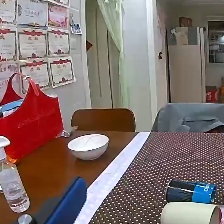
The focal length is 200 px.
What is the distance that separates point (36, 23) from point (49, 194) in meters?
1.041

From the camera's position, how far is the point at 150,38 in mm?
2378

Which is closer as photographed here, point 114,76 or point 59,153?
point 59,153

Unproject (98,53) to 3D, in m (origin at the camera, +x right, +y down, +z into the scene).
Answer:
(-0.189, -0.736, 2.503)

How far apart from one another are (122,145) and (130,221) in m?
0.462

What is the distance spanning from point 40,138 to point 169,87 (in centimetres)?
339.8

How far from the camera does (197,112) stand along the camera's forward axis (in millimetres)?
1082

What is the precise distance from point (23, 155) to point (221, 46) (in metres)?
4.873

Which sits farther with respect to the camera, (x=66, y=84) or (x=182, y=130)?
(x=66, y=84)

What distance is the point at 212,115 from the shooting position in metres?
1.040

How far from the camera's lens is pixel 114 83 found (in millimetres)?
2574

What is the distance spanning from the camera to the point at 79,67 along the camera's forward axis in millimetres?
1650

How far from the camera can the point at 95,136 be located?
86.0 cm

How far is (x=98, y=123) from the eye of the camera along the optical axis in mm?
1222

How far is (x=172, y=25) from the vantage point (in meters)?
3.840

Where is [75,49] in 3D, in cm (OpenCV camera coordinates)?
(-31.4, -50.4, 158.4)
